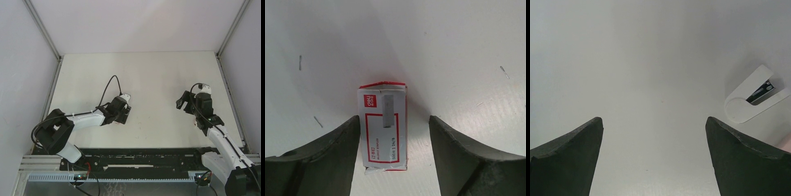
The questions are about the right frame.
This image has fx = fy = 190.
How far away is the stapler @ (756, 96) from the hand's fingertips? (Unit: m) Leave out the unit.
0.119
